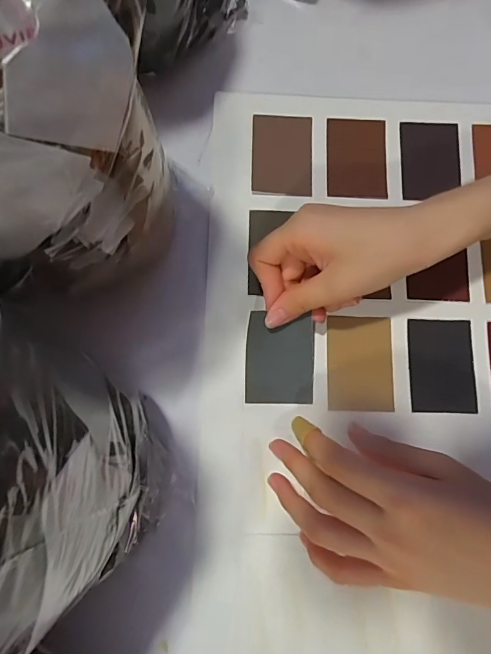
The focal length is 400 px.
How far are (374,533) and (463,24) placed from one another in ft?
1.41

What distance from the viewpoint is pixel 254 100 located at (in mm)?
328

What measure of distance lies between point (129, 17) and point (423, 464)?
253 millimetres

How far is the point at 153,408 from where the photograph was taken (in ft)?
0.94

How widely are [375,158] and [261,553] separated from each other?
0.31 meters

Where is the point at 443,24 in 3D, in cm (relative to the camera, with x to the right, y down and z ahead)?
(17.9, -27.3, 36.3)

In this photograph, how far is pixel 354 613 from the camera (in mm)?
264

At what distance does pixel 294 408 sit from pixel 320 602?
126mm

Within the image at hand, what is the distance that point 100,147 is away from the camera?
154mm

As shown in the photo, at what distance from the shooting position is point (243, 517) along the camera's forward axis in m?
0.27

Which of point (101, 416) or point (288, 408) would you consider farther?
point (288, 408)

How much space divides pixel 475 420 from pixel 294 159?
0.24 meters

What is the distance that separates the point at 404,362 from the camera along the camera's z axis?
295 mm

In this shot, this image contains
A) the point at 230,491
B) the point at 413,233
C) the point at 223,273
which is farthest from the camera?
the point at 223,273

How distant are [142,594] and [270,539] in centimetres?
8.8

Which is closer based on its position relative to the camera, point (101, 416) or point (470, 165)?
point (101, 416)

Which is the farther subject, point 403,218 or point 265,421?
point 265,421

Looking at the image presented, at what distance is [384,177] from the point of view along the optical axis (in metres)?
0.32

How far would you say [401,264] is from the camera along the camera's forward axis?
9.67 inches

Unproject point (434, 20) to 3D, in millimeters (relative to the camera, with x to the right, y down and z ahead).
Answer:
(170, -276, 363)

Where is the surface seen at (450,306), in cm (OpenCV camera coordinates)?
(15.3, -1.6, 30.2)

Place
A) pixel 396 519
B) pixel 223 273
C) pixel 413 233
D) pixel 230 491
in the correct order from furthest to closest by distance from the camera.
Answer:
1. pixel 223 273
2. pixel 230 491
3. pixel 413 233
4. pixel 396 519

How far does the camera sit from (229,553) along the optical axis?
26.9 centimetres
